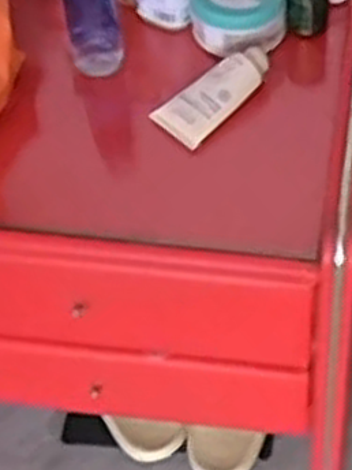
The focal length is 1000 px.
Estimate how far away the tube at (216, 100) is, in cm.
95.5
